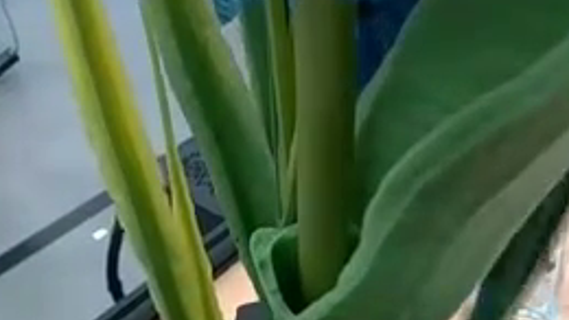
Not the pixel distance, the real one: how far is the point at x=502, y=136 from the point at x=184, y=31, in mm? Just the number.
38
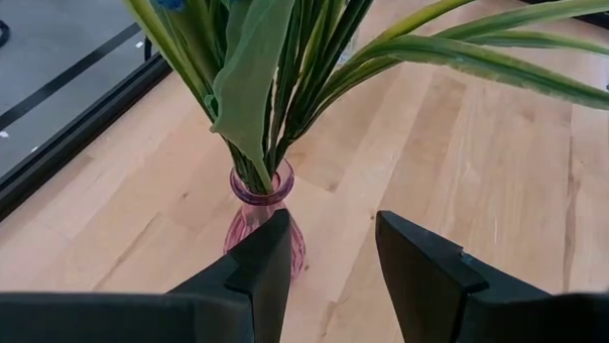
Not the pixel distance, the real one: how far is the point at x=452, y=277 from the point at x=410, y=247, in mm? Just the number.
16
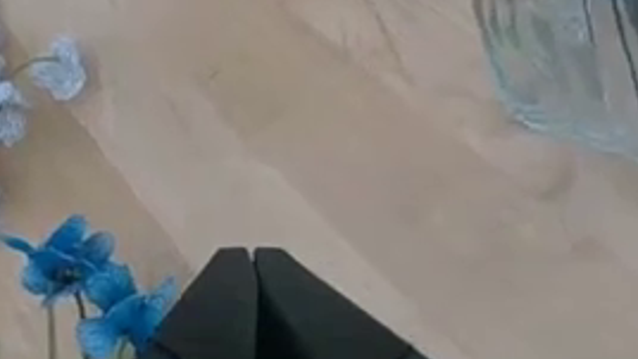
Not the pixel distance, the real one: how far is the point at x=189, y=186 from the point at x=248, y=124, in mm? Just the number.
32
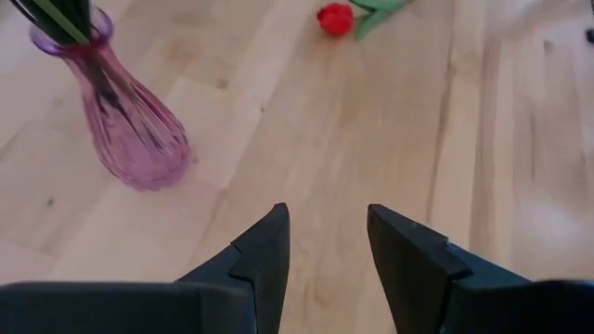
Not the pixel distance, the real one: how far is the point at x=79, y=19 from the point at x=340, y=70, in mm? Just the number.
263
